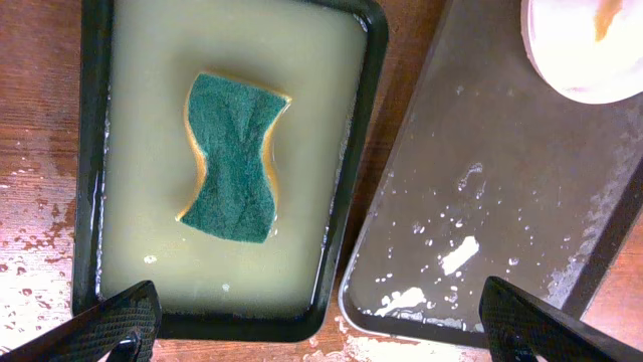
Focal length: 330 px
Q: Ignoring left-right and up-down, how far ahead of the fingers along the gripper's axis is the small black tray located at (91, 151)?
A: 0.133 metres.
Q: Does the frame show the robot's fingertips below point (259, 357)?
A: No.
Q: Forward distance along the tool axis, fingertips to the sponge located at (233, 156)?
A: 0.150 metres.
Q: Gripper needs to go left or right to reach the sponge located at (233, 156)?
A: Left.
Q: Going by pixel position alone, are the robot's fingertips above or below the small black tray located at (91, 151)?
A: Below.
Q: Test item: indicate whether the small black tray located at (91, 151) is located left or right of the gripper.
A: Left.
